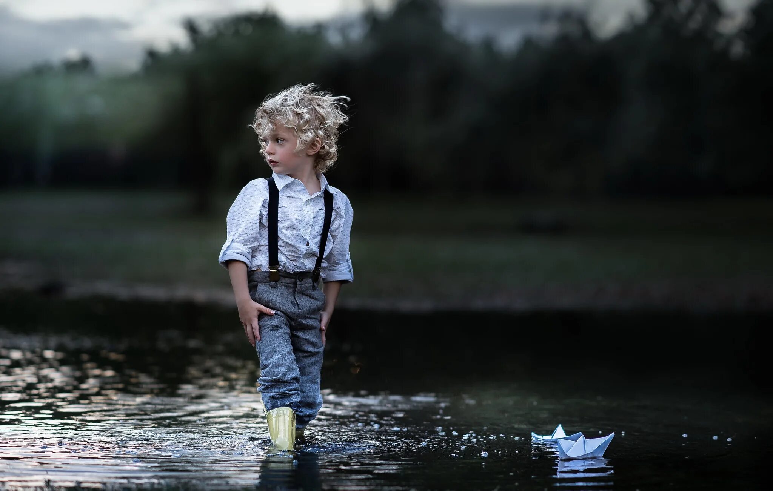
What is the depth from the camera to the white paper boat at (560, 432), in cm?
893.0
